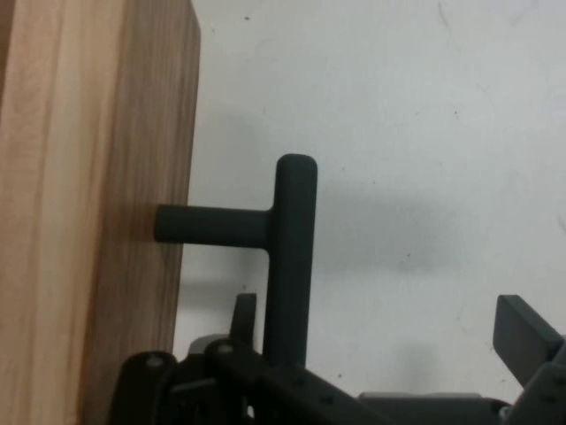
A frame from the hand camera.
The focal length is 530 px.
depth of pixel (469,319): 25.2 cm
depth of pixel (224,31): 27.1 cm
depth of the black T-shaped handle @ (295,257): 15.9 cm
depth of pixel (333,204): 26.0 cm
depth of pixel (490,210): 25.8 cm
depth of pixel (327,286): 25.5 cm
